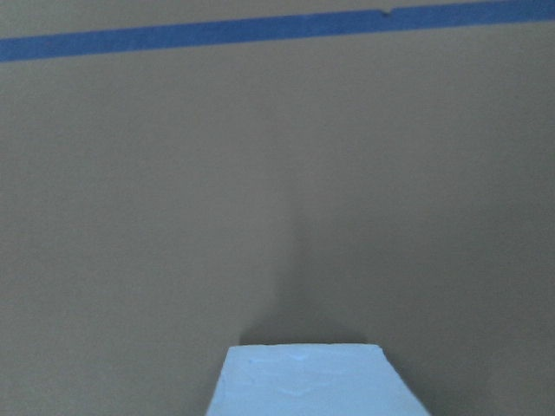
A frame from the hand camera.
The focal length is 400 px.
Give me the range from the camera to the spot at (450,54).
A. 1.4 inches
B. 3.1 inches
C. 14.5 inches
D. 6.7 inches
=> D
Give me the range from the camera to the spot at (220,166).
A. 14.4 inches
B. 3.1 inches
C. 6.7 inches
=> C
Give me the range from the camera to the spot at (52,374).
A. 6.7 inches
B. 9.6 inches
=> A
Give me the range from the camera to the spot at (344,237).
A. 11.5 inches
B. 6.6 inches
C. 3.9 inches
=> B
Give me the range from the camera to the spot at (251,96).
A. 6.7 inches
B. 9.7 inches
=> A
